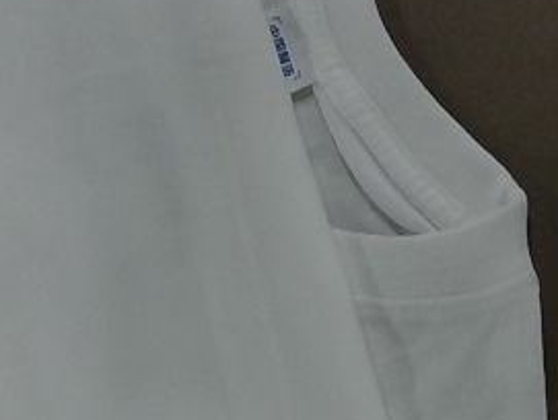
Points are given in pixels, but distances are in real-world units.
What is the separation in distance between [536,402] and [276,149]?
115 millimetres

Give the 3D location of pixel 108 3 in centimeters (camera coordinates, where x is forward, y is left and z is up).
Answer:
(34.7, 5.8, 7.2)

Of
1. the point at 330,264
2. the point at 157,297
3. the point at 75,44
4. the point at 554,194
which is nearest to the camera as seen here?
the point at 554,194

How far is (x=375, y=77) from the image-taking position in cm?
30.5

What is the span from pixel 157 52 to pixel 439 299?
130mm

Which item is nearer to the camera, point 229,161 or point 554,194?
point 554,194

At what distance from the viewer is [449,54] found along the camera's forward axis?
0.980 ft

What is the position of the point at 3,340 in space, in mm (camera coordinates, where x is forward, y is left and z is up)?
(349, 94, -46)

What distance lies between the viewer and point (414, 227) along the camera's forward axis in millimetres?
294

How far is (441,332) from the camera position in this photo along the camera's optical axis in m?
0.286

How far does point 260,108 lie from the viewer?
1.039ft

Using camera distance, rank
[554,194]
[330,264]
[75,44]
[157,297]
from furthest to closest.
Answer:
[75,44] → [157,297] → [330,264] → [554,194]

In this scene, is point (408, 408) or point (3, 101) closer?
point (408, 408)

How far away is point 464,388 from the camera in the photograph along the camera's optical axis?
281mm

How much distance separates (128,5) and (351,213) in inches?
4.33

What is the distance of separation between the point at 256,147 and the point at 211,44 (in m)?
0.040

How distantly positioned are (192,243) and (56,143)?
2.56 inches

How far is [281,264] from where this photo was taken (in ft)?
1.014

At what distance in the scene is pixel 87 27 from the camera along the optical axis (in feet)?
1.148

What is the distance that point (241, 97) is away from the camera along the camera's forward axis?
320 millimetres

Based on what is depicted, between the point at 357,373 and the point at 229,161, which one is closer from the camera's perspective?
the point at 357,373

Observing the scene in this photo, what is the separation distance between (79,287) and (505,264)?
148 millimetres

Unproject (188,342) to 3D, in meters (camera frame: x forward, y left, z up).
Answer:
(0.320, 0.029, -0.044)
